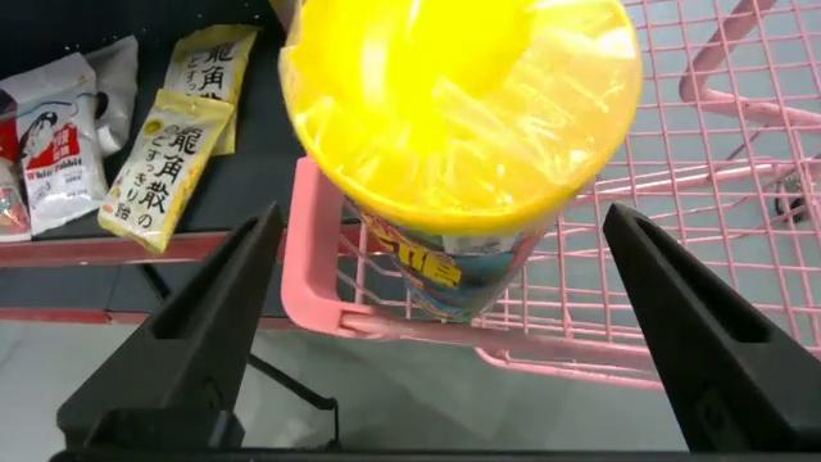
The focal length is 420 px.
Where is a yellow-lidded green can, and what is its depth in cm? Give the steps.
Pixel: (462, 128)
Endpoints: (314, 159), (607, 159)
Size in pixels = 607 - 314 = 293 px
Physical size: about 5.0 cm
Depth = focal length * physical size / size in pixels = 420 * 5.0 / 293 = 7.2 cm
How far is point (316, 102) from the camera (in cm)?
7.4
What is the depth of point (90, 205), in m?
0.52
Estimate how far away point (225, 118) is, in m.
0.49
